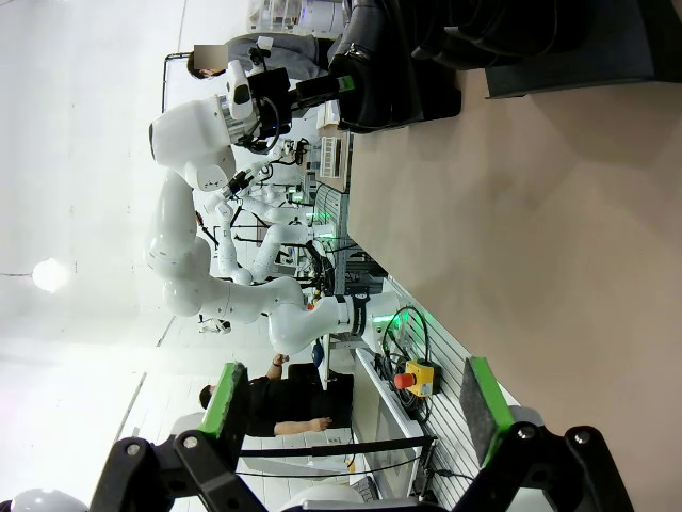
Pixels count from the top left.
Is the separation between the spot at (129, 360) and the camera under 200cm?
no

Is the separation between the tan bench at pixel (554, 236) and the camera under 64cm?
yes

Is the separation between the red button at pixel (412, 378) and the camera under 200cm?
yes

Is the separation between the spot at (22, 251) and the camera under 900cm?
yes

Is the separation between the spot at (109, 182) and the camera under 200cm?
no

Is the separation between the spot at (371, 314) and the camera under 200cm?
yes

